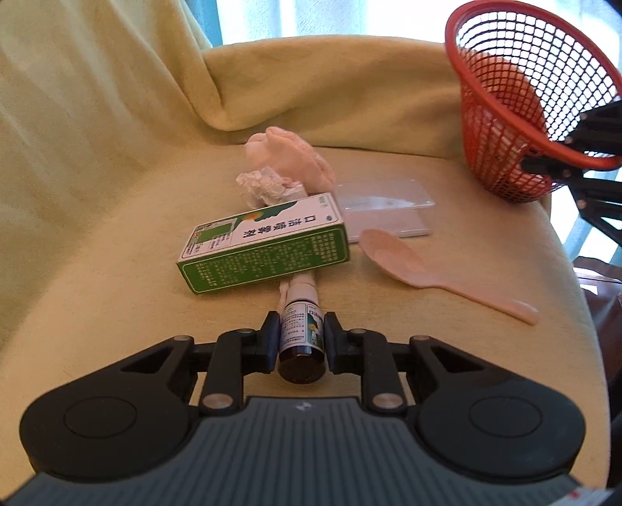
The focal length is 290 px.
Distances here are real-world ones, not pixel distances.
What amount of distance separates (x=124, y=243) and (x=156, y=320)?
0.118 meters

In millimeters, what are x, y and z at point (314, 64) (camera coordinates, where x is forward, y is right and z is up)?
(343, 16, 262)

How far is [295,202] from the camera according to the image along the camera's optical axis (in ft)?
0.723

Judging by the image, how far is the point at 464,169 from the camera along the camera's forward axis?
34.7 cm

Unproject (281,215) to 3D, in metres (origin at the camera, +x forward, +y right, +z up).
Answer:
(0.207, -0.016, 0.028)

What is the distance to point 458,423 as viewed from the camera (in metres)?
0.049

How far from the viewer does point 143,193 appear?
1.089ft

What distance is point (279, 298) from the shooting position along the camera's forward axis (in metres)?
0.202

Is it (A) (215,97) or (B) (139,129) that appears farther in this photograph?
(A) (215,97)

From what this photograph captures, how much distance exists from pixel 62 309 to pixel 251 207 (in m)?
0.210

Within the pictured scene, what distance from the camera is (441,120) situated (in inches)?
13.37

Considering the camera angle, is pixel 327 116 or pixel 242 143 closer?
pixel 327 116

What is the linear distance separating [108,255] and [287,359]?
0.775 feet

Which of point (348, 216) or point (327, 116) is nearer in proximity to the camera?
point (348, 216)

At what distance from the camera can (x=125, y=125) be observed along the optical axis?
12.05 inches

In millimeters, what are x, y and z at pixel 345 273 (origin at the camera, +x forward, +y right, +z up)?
(213, 32, -15)

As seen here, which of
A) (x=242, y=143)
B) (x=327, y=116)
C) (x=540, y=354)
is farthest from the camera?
(x=242, y=143)

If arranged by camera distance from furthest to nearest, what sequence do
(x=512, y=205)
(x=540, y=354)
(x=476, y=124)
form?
(x=512, y=205) → (x=476, y=124) → (x=540, y=354)

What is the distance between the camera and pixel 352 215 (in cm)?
25.7

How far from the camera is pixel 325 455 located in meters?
0.046

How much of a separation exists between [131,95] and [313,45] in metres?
0.259

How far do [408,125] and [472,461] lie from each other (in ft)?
1.325

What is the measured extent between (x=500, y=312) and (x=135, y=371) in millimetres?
220
